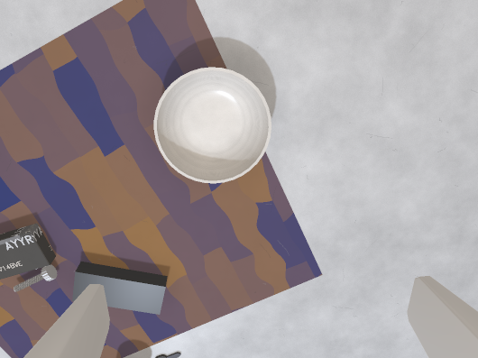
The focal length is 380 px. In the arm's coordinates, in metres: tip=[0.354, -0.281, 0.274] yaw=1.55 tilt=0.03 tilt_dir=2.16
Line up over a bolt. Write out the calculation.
Bolt: at (45, 273)
Where the gripper would land: (222, 105)
Offset right in the picture ≈ -0.219 m
Offset up in the picture ≈ -0.195 m
Picture right, in the arm's axes = (cos(yaw), sin(yaw)) = (cos(1.55), sin(1.55)) = (0.021, 1.000)
Picture up, in the arm's axes = (-sin(yaw), cos(yaw)) = (-1.000, 0.021)
Move = offset right * picture right + offset up * picture up = -0.219 * (0.021, 1.000) + (-0.195) * (-1.000, 0.021) = (0.190, -0.223) m
Target = tip + move = (0.354, -0.281) + (0.190, -0.223) = (0.544, -0.504) m
Distance to move = sqrt(0.190^2 + (-0.223)^2) = 0.293 m
Lined up before moving (within 0.02 m)? 0.293 >= 0.02, so no
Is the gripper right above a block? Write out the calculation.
Block: at (123, 287)
Where the gripper would land: (222, 105)
Offset right in the picture ≈ -0.128 m
Offset up in the picture ≈ -0.216 m
Picture right, in the arm's axes = (cos(yaw), sin(yaw)) = (cos(1.55), sin(1.55)) = (0.021, 1.000)
Picture up, in the arm's axes = (-sin(yaw), cos(yaw)) = (-1.000, 0.021)
Move = offset right * picture right + offset up * picture up = -0.128 * (0.021, 1.000) + (-0.216) * (-1.000, 0.021) = (0.213, -0.133) m
Target = tip + move = (0.354, -0.281) + (0.213, -0.133) = (0.567, -0.414) m
Distance to move = sqrt(0.213^2 + (-0.133)^2) = 0.251 m
Lined up (within 0.02 m)? 0.251 >= 0.02, so no
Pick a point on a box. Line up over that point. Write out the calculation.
Box: at (16, 252)
Where the gripper would land: (222, 105)
Offset right in the picture ≈ -0.244 m
Offset up in the picture ≈ -0.161 m
Picture right, in the arm's axes = (cos(yaw), sin(yaw)) = (cos(1.55), sin(1.55)) = (0.021, 1.000)
Picture up, in the arm's axes = (-sin(yaw), cos(yaw)) = (-1.000, 0.021)
Move = offset right * picture right + offset up * picture up = -0.244 * (0.021, 1.000) + (-0.161) * (-1.000, 0.021) = (0.156, -0.247) m
Target = tip + move = (0.354, -0.281) + (0.156, -0.247) = (0.510, -0.528) m
Distance to move = sqrt(0.156^2 + (-0.247)^2) = 0.292 m
Lined up before moving (within 0.02 m)? 0.292 >= 0.02, so no
